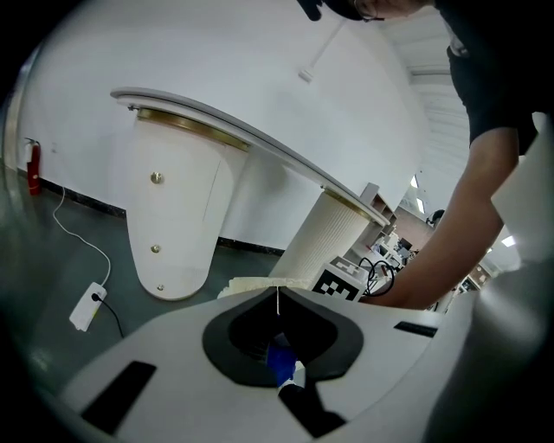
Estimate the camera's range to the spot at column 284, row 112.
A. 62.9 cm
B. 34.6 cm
A

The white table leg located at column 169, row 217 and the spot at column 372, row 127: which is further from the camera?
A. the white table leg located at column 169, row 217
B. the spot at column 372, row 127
B

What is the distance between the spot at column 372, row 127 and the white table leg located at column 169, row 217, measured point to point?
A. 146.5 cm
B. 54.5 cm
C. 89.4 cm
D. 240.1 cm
A

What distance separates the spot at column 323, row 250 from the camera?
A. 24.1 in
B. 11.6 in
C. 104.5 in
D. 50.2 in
A

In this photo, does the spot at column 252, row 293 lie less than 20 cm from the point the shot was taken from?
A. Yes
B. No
A

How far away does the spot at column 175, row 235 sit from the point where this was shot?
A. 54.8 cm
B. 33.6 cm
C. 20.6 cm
B

